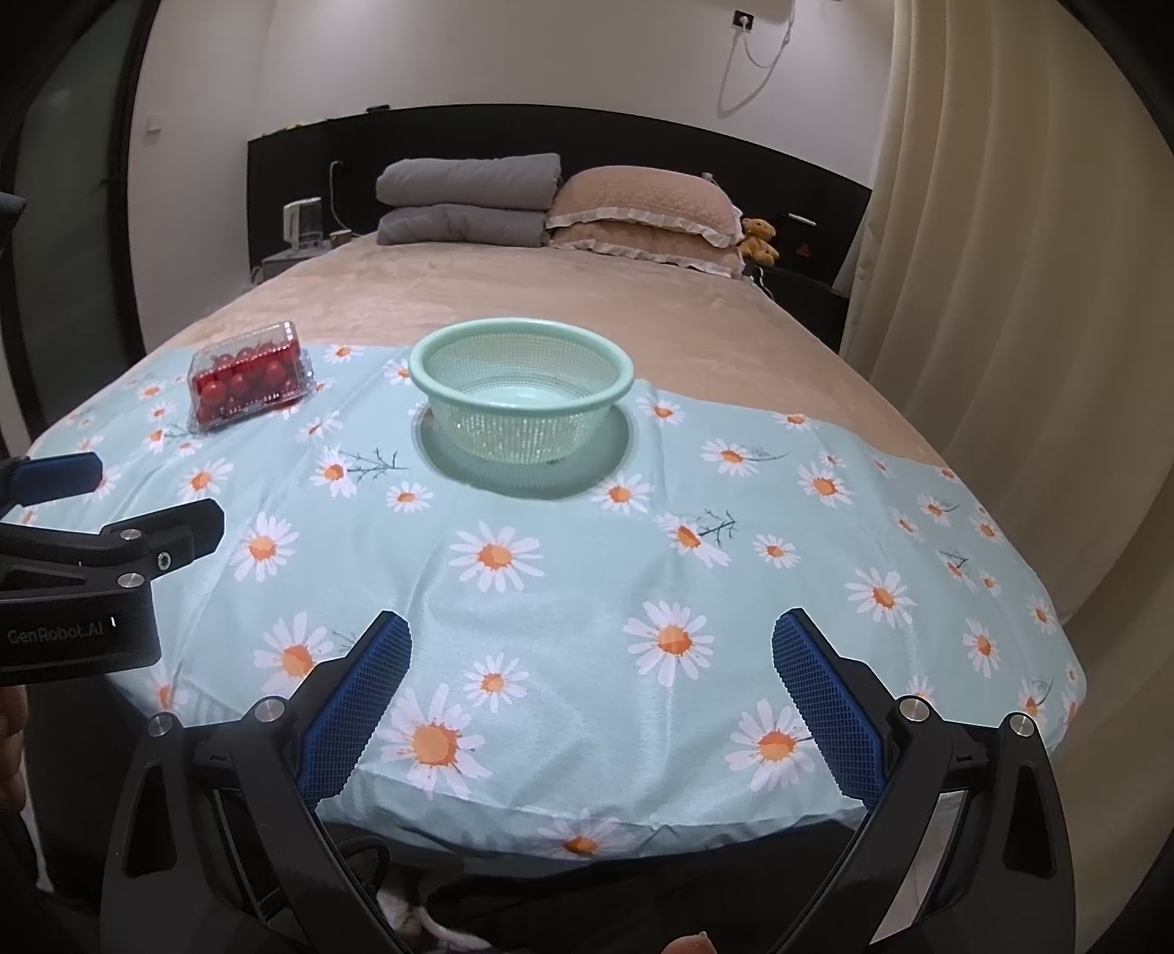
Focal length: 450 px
which direction does the mint green plastic colander basket near (515, 389) need to be dragged to reach the small teddy bear, right or left?
(a) right
(b) left
-> a
So the gripper opens to 29 centimetres. Is the mint green plastic colander basket near (515, 389) narrow enough for it?
(a) No
(b) Yes
-> b
compared to the daisy-print cloth near (593, 697), is the mint green plastic colander basket near (515, 389) closer to or farther from the camera?
(a) closer
(b) farther
-> b
To get to the daisy-print cloth near (593, 697), what vertical direction in the photo does the small teddy bear need to move in?
(a) up
(b) down
-> b
Please state whether the mint green plastic colander basket near (515, 389) is down or up from the daisy-print cloth near (593, 697) in the image frame.
(a) up
(b) down
-> a
